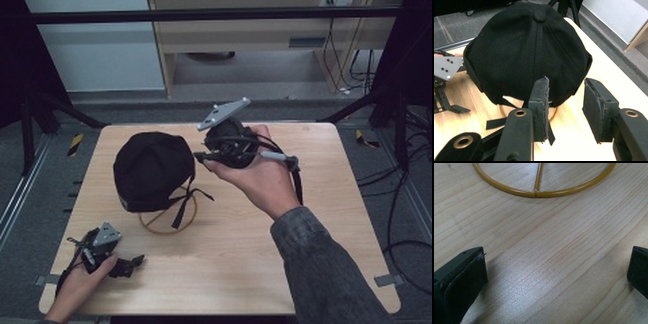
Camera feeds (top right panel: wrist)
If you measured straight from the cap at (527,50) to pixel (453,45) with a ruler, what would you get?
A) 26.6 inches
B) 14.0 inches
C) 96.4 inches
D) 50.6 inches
D
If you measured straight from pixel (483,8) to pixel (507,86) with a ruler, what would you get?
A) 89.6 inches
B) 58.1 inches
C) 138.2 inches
B
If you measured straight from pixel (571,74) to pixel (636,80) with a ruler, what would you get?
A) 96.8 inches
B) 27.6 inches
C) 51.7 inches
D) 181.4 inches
C
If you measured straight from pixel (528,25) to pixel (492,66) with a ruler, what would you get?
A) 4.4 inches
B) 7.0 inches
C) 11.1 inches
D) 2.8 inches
D
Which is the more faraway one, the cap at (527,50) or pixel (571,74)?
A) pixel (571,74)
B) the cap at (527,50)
A
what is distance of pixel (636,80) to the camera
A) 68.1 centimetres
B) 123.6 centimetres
B
